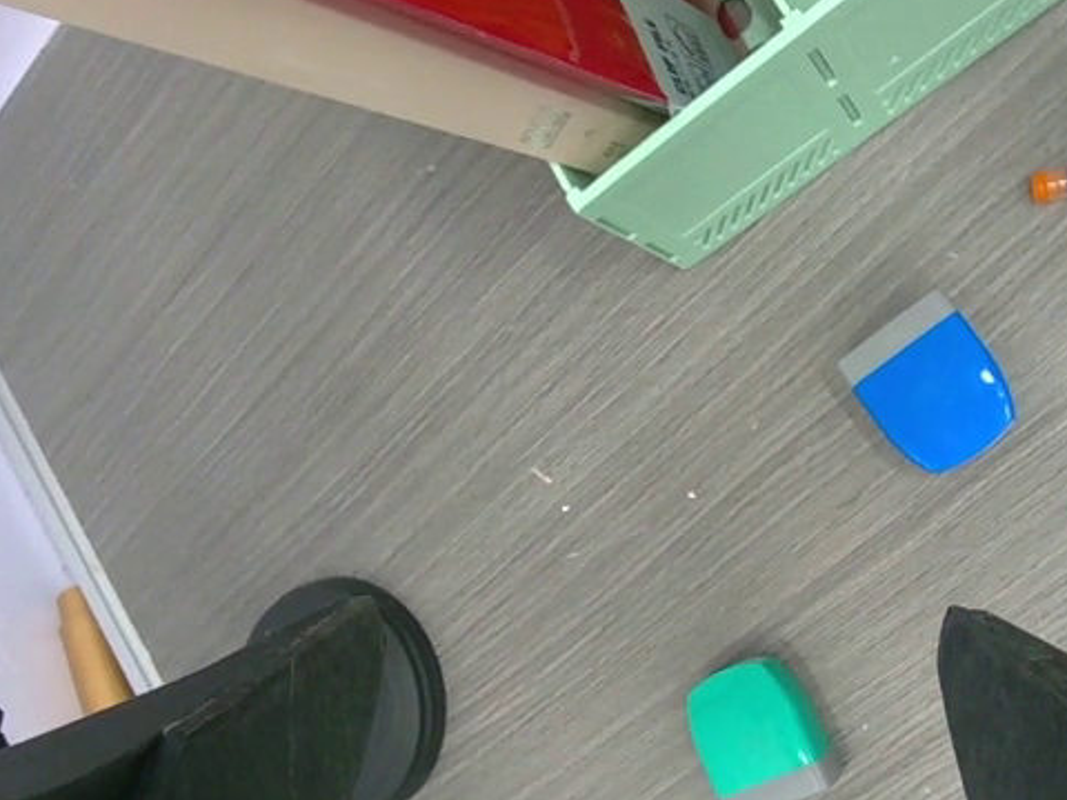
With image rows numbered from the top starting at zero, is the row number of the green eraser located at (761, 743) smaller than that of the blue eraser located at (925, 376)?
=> no
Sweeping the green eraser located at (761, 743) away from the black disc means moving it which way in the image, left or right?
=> right
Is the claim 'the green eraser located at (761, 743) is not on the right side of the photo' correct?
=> no
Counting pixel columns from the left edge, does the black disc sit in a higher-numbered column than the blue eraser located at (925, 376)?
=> no
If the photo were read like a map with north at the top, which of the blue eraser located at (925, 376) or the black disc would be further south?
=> the black disc
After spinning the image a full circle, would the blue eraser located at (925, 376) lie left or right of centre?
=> right
